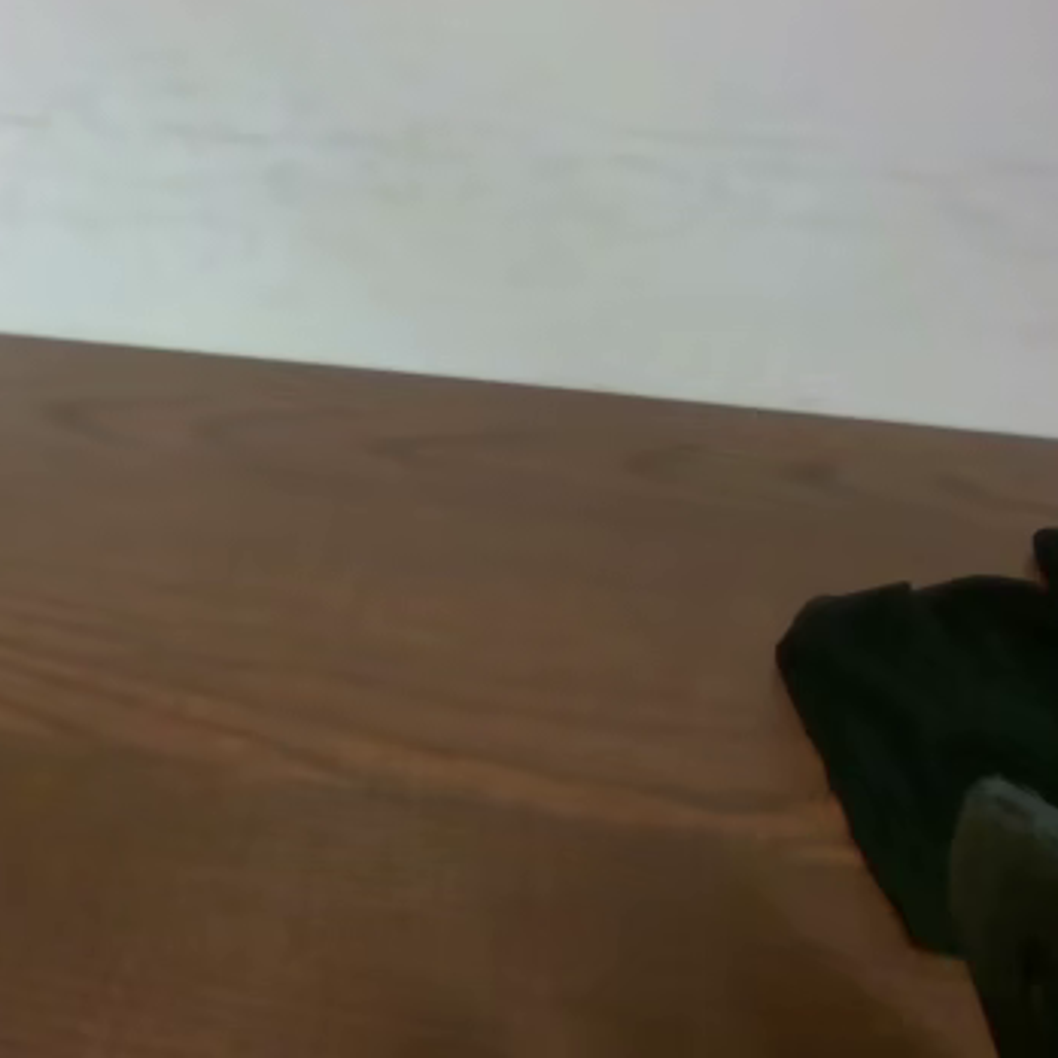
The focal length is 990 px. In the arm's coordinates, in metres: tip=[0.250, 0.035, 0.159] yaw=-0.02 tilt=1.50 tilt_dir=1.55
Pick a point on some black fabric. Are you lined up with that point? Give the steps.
Black fabric: pixel (940, 676)
Where the gripper would land if it went straight down: below the image
Gap right in the image ≈ 0.172 m
Gap up in the image ≈ 0.213 m
Image right, in the arm's axes = (cos(yaw), sin(yaw)) = (cos(-0.02), sin(-0.02)) = (1.000, -0.020)
Image up, in the arm's axes = (-sin(yaw), cos(yaw)) = (0.020, 1.000)
Move = gap right · image right + gap up · image up = 0.172 · (1.000, -0.020) + 0.213 · (0.020, 1.000) = (0.176, 0.210) m
Goal = tip + move = (0.250, 0.035) + (0.176, 0.210) = (0.426, 0.245) m
Distance to move = √(0.176² + 0.210²) = 0.274 m
Lined up (within 0.02 m)? 0.274 ≥ 0.02, so no
